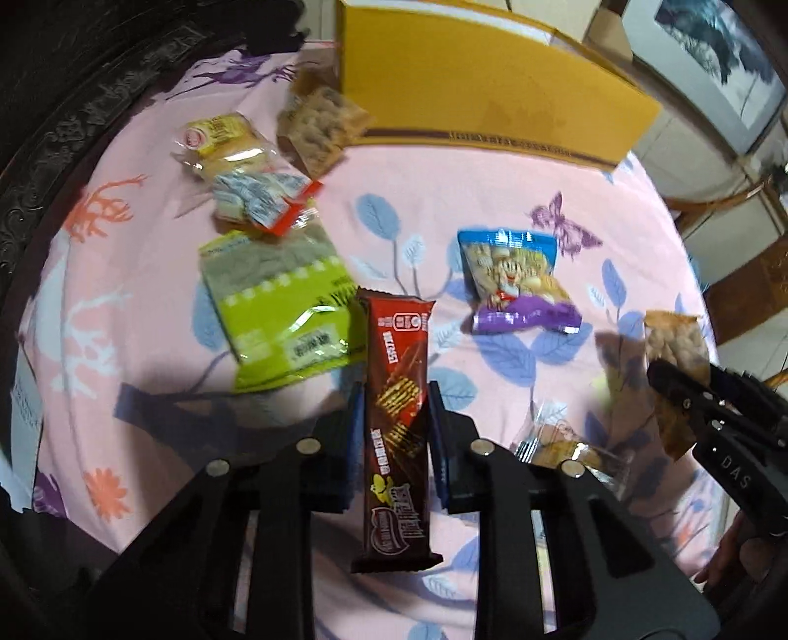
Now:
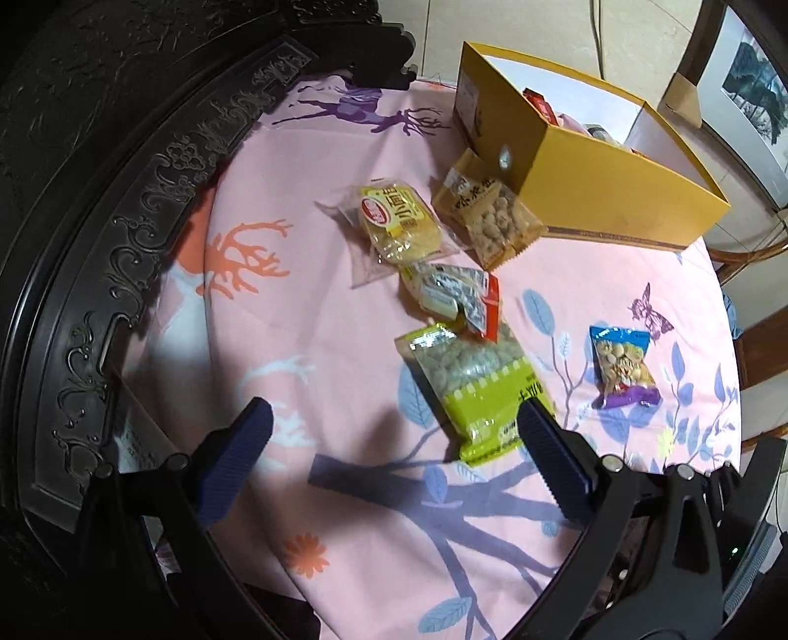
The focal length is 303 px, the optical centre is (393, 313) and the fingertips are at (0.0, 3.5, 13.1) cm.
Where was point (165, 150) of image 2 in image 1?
[55, 128]
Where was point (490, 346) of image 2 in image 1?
[286, 247]
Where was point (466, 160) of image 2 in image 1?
[300, 79]
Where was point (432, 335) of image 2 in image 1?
[226, 243]
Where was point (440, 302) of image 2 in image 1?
[225, 202]
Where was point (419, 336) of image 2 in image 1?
[214, 246]
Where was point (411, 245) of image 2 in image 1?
[221, 160]
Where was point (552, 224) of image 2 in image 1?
[400, 123]
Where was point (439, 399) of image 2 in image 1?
[217, 309]
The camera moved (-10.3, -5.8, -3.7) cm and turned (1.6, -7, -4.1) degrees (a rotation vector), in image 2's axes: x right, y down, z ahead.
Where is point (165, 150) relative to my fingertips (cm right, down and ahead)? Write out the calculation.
Match in image 1: (55, 128)
Lens distortion: too large to triangulate
Estimated depth: about 17.3 cm
Right of the camera: about -19.2 cm
Down from the camera: about -13.8 cm
From the fingertips = (right, down, depth) - fingertips = (-19.2, -13.8, 17.3) - (0.0, 3.5, 13.1) = (-19.2, -17.3, 4.2) cm
Would the fingertips close on that exact spot? no
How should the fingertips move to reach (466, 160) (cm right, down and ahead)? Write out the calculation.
Match in image 1: (300, 79)
Lens distortion: too large to triangulate
Estimated depth: about 23.4 cm
Right of the camera: about 6.4 cm
Down from the camera: about -13.3 cm
From the fingertips = (right, down, depth) - fingertips = (6.4, -13.3, 23.4) - (0.0, 3.5, 13.1) = (6.4, -16.8, 10.3) cm
Would the fingertips close on that exact spot? no
